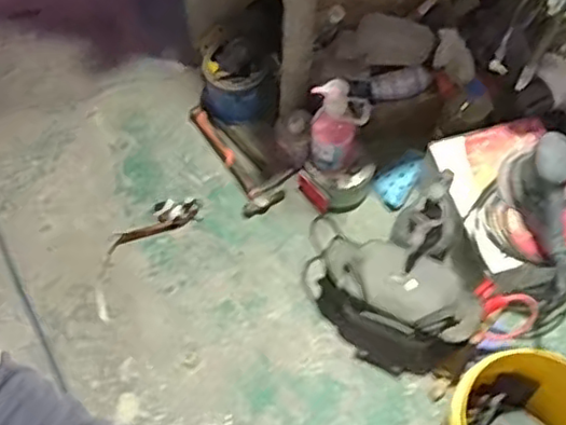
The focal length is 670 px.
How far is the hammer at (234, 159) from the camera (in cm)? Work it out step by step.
Edges: (199, 104), (262, 213)
Actual size across the view ≈ 31.3 cm
Size in pixels = sqrt((262 - 199)^2 + (213 - 104)^2) = 126 px
Distance = focal length * actual size / size in pixels = 670 * 31.3 / 126 = 166.4 cm
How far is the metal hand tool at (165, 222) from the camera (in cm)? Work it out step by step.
Edges: (116, 235), (201, 202)
Actual size across the view ≈ 21.9 cm
Size in pixels = sqrt((201 - 116)^2 + (235 - 202)^2) = 91 px
Distance = focal length * actual size / size in pixels = 670 * 21.9 / 91 = 161.2 cm
